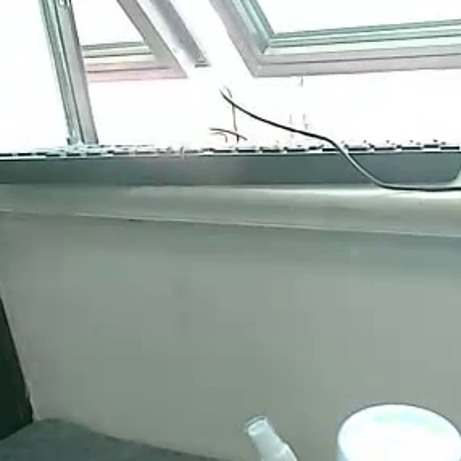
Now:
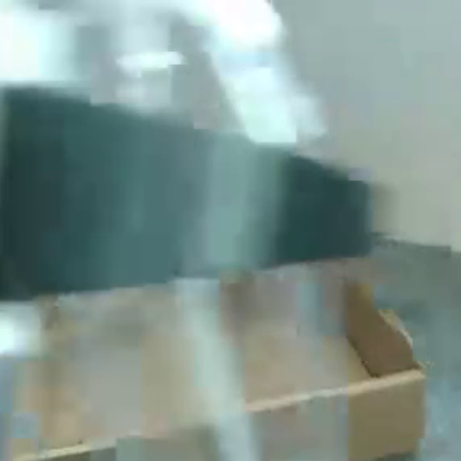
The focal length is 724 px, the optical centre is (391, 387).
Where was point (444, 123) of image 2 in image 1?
hidden
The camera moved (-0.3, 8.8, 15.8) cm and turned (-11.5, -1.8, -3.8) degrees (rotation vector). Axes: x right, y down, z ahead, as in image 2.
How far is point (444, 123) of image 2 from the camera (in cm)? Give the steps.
Match in image 1: hidden, so can't triangulate
Depth ≈ 45.5 cm
